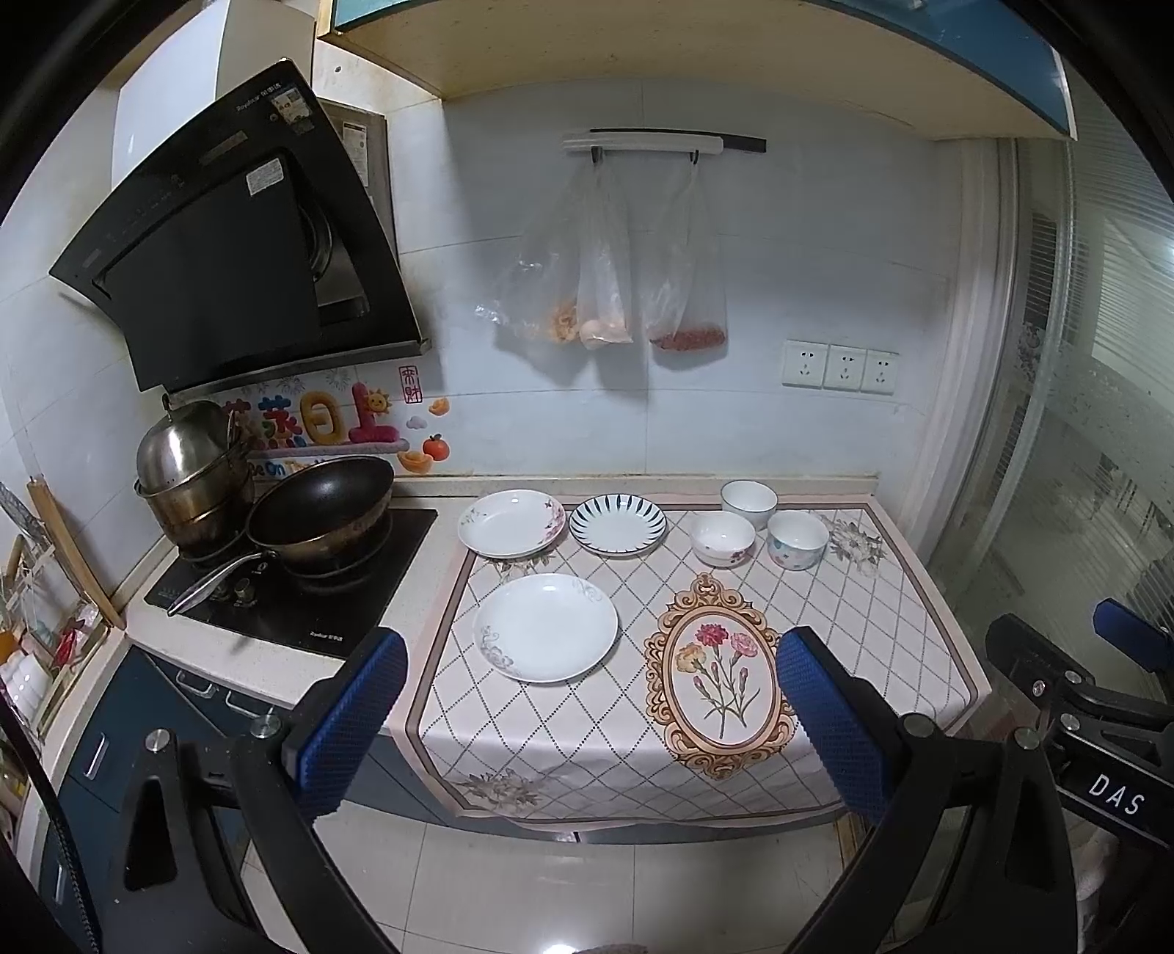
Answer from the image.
Of the larger white plate located at (544,627) and the small white bowl located at (723,538), which is smaller once you account for perspective?
Answer: The small white bowl
To reach the larger white plate located at (544,627), which way would the black induction cooker need to slide across the image, right or left?
Answer: Right
For the larger white plate located at (544,627), the stationary target, which direction must the small white bowl located at (723,538) be moved horizontally in the image?
Answer: Left
Which way along the image's horizontal axis does the larger white plate located at (544,627) need to go to meet the rose-patterned bowl located at (797,534)? Reply with left or right.
Answer: Right
